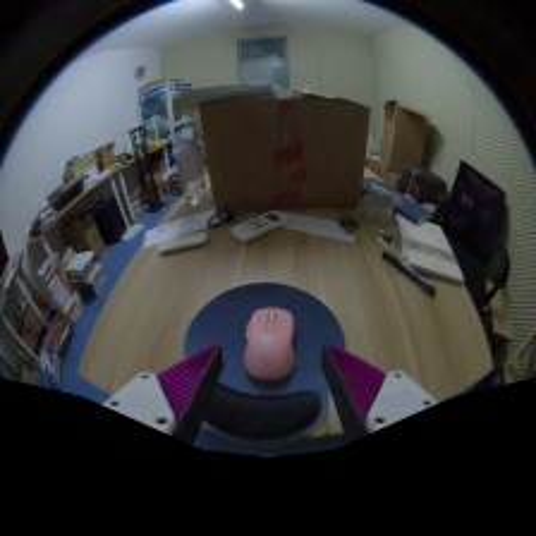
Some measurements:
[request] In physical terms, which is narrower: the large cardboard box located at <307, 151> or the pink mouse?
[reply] pink mouse
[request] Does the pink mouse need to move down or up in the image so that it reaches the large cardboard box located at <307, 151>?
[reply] up
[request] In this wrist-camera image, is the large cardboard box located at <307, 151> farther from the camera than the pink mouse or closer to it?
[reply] farther
